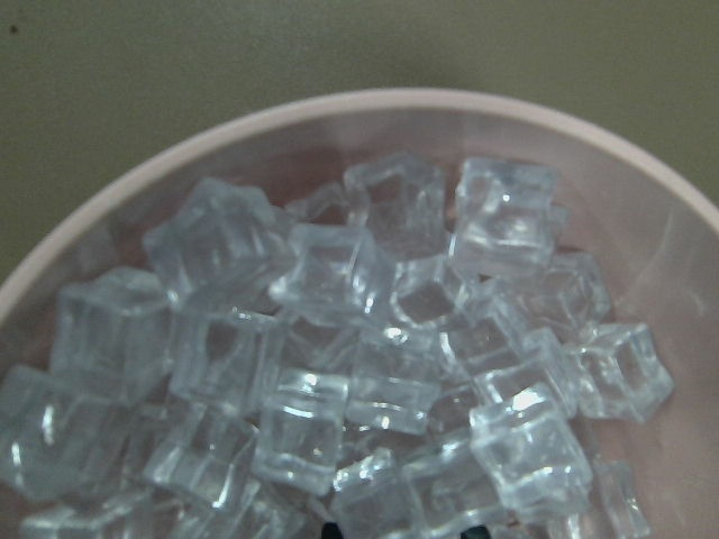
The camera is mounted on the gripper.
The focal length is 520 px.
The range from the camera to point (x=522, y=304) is 153 mm.
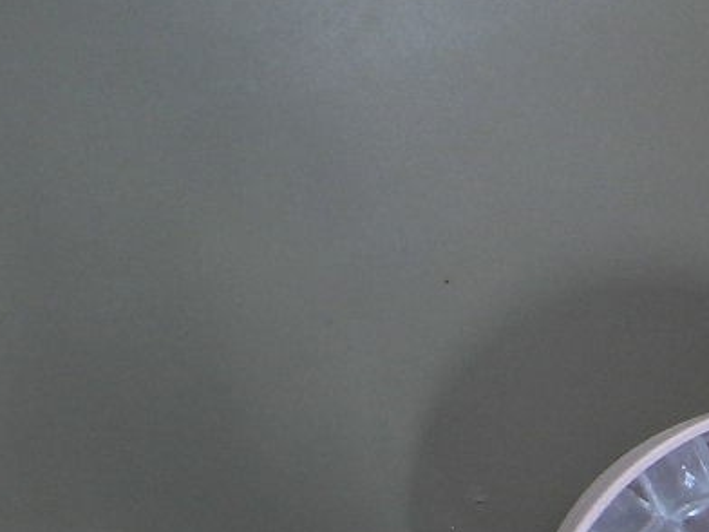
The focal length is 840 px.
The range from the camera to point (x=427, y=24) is 376 mm.
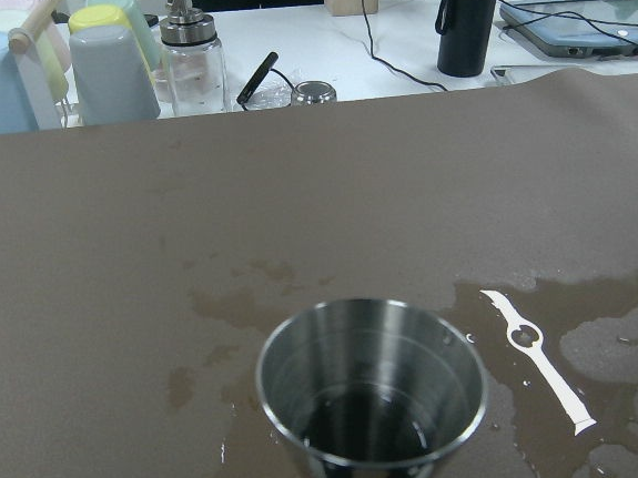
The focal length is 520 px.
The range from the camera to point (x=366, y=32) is 948 mm.
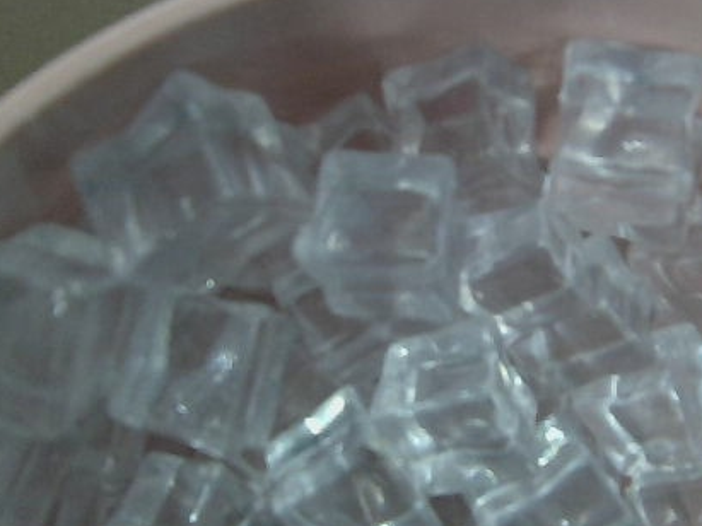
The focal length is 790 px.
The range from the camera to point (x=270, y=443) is 138 mm.
